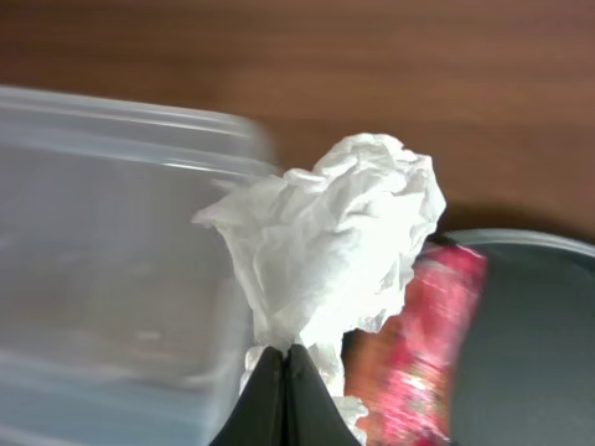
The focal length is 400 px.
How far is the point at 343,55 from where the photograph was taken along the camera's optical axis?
0.992ft

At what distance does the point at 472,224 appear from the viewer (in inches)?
11.17

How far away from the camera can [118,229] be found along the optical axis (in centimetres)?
30.2

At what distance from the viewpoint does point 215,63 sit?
0.311 meters

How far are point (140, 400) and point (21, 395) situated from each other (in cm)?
9.6

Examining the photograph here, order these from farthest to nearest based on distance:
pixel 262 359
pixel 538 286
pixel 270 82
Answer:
pixel 270 82 → pixel 538 286 → pixel 262 359

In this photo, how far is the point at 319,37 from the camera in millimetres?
305

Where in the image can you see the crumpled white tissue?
[340, 242]

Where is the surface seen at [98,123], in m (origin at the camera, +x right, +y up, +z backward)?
(-0.154, 0.077, -0.307)

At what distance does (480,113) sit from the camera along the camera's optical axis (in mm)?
290

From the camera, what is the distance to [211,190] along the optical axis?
29.6cm

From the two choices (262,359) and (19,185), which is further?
(19,185)

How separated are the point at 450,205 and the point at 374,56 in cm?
12.3

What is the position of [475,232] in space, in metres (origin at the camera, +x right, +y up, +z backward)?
(0.116, -0.006, -0.264)

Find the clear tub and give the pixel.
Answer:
[55, 248]

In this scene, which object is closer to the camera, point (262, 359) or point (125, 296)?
point (262, 359)

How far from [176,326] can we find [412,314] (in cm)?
16.7

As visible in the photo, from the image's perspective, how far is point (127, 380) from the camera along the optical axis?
0.961 feet

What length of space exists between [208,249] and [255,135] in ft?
0.302
